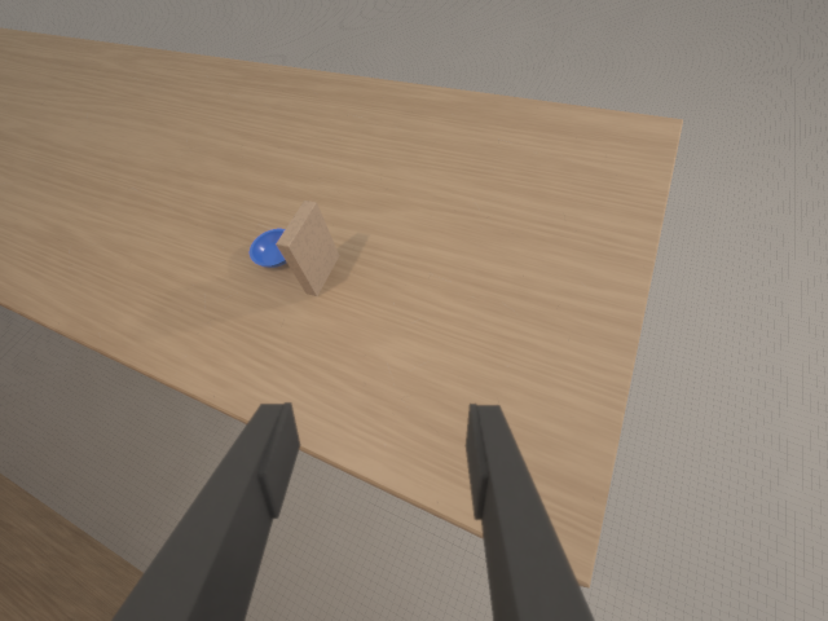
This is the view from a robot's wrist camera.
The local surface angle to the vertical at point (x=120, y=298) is 90°.
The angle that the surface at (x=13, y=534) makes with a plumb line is 0°.
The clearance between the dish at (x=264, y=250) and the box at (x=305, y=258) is 3.1 cm.
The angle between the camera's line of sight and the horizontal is 58°.
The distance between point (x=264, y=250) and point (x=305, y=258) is 10.1 cm.
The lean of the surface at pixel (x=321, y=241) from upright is 0°.
